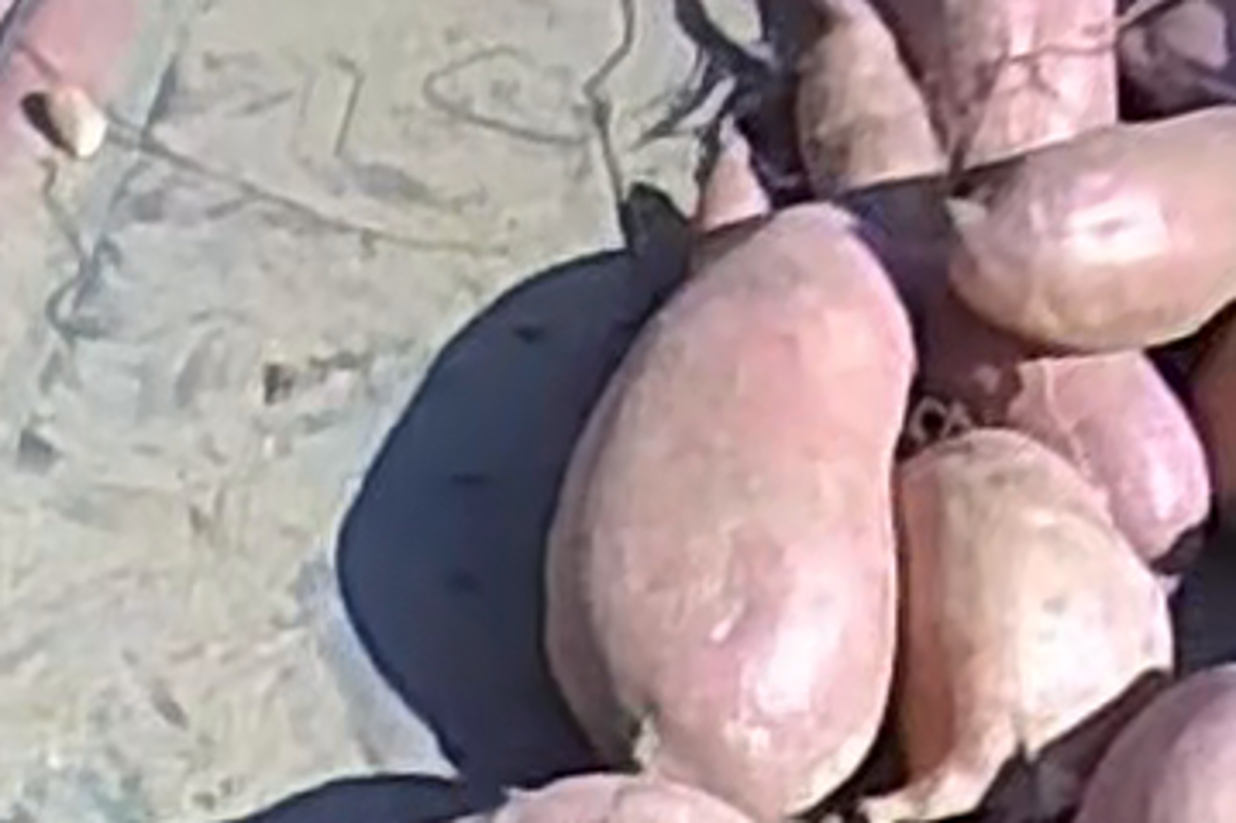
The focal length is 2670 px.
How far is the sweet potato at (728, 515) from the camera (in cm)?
55.4
